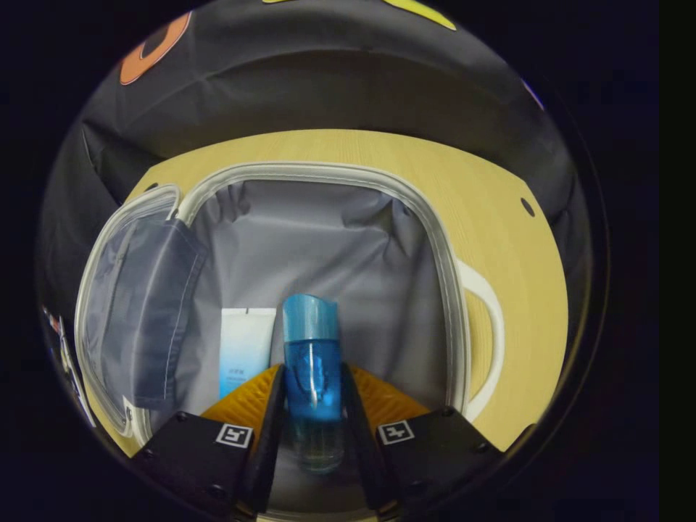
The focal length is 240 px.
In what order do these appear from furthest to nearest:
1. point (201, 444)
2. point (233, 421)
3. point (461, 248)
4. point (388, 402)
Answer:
point (461, 248)
point (388, 402)
point (233, 421)
point (201, 444)

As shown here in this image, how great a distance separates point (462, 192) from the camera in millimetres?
346

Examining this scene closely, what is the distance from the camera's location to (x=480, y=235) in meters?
0.297

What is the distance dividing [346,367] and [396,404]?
4.7 centimetres

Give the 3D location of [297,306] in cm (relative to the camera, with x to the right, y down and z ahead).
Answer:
(-3.0, 3.1, 14.0)

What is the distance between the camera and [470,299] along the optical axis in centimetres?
24.5

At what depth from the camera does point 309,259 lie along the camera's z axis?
0.730 feet

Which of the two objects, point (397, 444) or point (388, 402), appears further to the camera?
point (388, 402)

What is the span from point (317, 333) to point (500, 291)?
242 millimetres

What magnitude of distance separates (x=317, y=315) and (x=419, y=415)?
8.7 centimetres

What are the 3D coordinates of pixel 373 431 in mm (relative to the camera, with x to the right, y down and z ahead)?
(14, 75, 71)

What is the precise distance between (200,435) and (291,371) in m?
0.076

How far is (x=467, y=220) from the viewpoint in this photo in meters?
0.311

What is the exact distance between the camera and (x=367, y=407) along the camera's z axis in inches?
3.41

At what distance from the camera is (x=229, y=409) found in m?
0.074

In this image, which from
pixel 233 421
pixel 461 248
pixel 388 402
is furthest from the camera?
pixel 461 248

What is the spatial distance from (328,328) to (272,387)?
5.2 centimetres

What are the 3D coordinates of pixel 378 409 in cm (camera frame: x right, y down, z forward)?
(1.7, 7.2, 8.5)

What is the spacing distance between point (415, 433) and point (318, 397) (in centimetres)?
6.7

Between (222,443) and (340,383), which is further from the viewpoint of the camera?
(340,383)

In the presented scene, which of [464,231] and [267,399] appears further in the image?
[464,231]

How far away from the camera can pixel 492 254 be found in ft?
0.923

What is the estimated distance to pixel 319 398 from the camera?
110 millimetres
